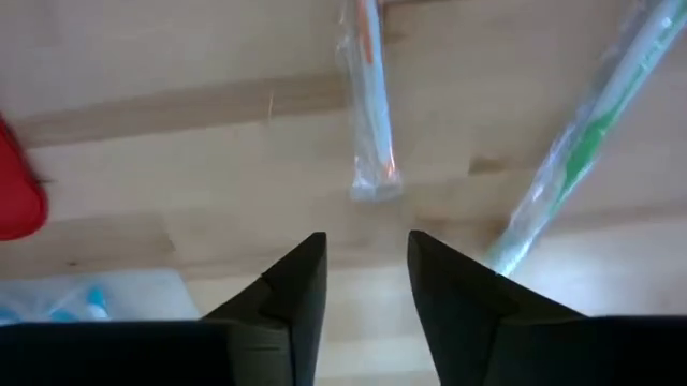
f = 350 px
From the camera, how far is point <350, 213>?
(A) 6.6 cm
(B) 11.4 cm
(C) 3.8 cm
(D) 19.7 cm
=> D
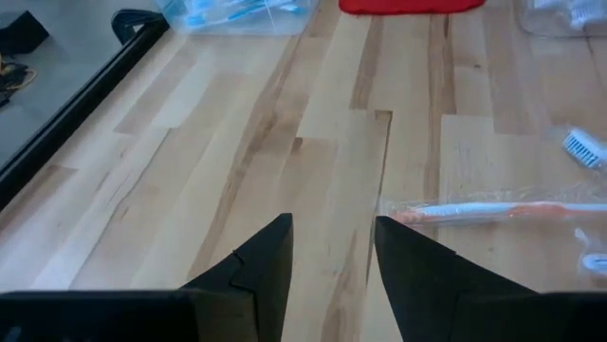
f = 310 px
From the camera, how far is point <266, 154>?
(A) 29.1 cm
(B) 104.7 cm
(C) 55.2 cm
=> A
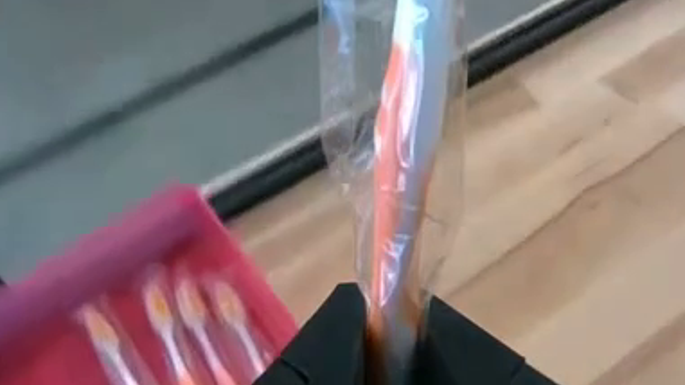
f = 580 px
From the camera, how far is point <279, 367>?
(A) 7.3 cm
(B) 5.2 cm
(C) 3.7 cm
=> A
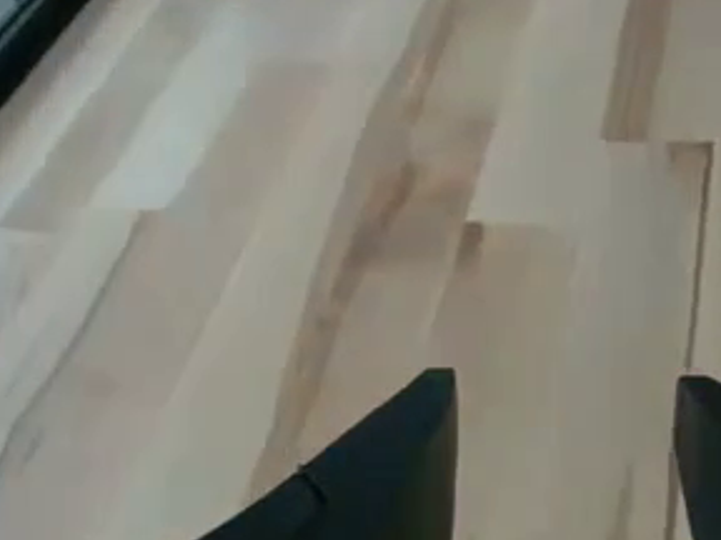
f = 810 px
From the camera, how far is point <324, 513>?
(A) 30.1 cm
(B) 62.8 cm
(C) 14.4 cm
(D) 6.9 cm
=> D
